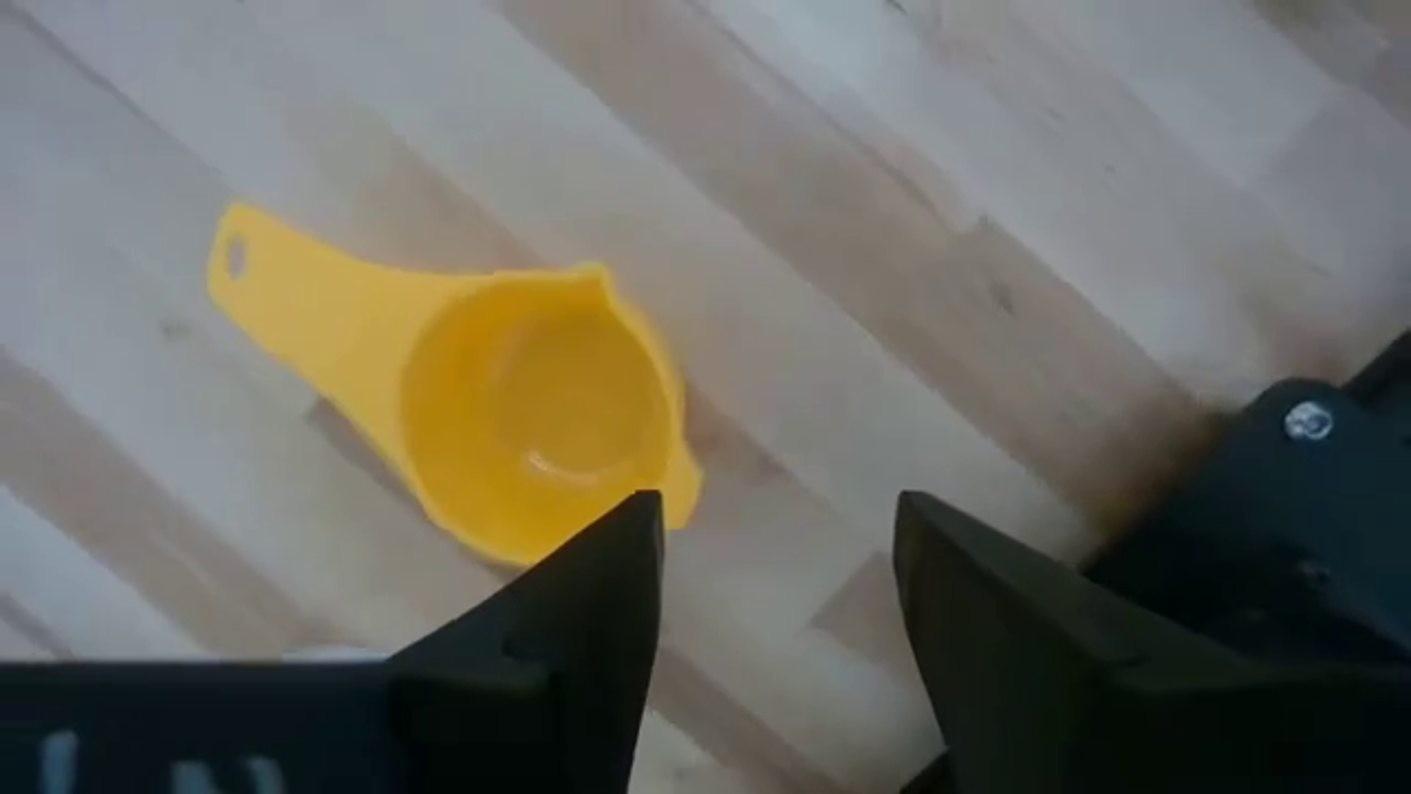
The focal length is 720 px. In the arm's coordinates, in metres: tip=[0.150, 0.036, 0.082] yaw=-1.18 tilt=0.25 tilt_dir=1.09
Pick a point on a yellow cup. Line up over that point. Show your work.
Yellow cup: pixel (519, 413)
Where the gripper would land: (813, 415)
Offset right in the picture ≈ -0.083 m
Offset up in the picture ≈ 0.000 m
Picture right, in the arm's axes = (cos(yaw), sin(yaw)) = (cos(-1.18), sin(-1.18)) = (0.381, -0.925)
Picture up, in the arm's axes = (-sin(yaw), cos(yaw)) = (0.925, 0.381)
Move = offset right × picture right + offset up × picture up = -0.083 × (0.381, -0.925) + 0.000 × (0.925, 0.381) = (-0.032, 0.077) m
New position = tip + move = (0.150, 0.036) + (-0.032, 0.077) = (0.118, 0.113) m
Length of the move = √((-0.032)² + 0.077²) = 0.083 m
Already lined up (within 0.02 m)? 0.083 ≥ 0.02, so no
